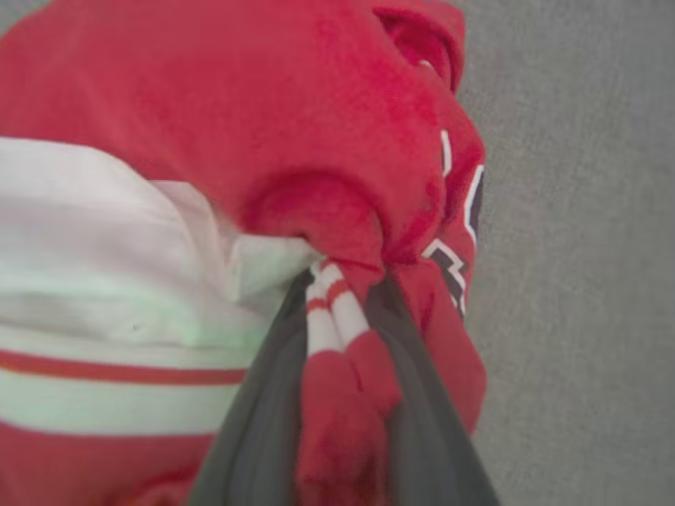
What distance is the point at column 496, row 379 from the camera at?
[a] 12.3 centimetres [b] 26.4 centimetres
-> [a]
I want to know how far the point at column 605, row 459 is from the camera.
[a] 12.4 centimetres [b] 7.4 centimetres [c] 2.7 centimetres [d] 4.4 centimetres
-> [a]
What distance separates the point at column 593, row 107 from the camera?
[a] 14.6 centimetres [b] 26.4 centimetres
-> [a]
What depth would a depth sensor at the camera report for the point at column 626, row 422?
[a] 19.0 centimetres [b] 12.6 centimetres [c] 28.7 centimetres
-> [b]
Looking at this photo, what's the depth of the point at column 585, row 173?
[a] 14.0 centimetres [b] 3.3 centimetres [c] 8.6 centimetres [d] 5.3 centimetres
-> [a]
How far is the point at column 607, row 133 from where the picture was taken?
[a] 27.5 centimetres [b] 14.4 centimetres
-> [b]
